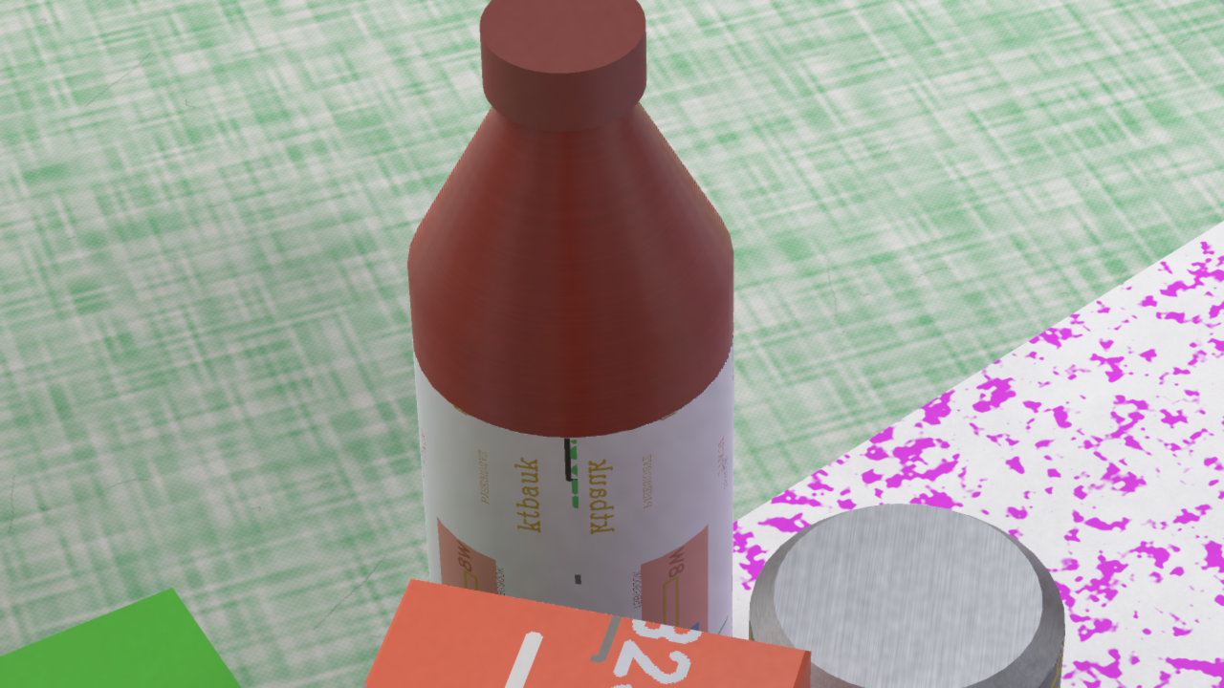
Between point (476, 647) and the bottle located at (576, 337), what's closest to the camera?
point (476, 647)
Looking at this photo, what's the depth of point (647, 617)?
~70.7 cm
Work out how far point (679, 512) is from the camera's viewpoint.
~69.4 cm
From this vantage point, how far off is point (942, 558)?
~60.8 cm
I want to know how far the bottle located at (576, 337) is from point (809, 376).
~19.5 cm
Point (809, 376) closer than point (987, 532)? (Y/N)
N
